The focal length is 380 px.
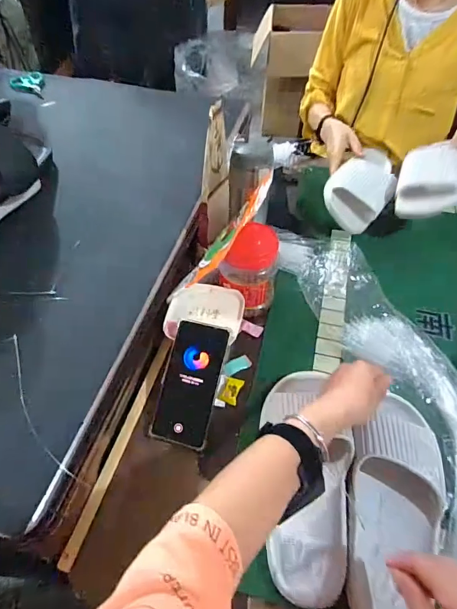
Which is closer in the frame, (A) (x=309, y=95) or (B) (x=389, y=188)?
(B) (x=389, y=188)

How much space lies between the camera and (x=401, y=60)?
0.884m

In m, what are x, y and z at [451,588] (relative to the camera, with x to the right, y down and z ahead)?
(0.173, 0.221, 0.304)

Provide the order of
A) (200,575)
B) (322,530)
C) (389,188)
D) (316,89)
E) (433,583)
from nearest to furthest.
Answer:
(200,575)
(433,583)
(322,530)
(389,188)
(316,89)

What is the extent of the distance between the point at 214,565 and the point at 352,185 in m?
0.709

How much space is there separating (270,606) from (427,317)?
47.9 centimetres

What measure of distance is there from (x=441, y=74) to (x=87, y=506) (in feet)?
3.654

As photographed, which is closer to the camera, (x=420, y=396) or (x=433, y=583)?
(x=433, y=583)

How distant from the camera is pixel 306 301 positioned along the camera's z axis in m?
0.644

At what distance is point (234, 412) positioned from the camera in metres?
0.543

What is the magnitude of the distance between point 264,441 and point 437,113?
3.151 ft

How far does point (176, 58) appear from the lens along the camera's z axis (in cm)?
138.3

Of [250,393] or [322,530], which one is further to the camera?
[250,393]

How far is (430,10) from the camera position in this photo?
0.883 m

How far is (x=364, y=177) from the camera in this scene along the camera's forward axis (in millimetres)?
784

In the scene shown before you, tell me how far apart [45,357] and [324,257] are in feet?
1.614

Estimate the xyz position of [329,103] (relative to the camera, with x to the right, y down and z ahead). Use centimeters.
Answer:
(25.7, -51.2, 101.4)

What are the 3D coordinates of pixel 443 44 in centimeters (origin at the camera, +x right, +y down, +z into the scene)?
(46.8, -56.8, 88.7)

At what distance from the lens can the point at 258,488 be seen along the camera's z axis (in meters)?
0.341

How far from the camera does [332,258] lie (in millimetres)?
704

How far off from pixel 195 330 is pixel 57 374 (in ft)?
0.640

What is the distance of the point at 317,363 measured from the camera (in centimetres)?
61.1

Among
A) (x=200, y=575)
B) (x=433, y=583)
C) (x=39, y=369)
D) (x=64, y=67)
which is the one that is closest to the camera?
(x=200, y=575)
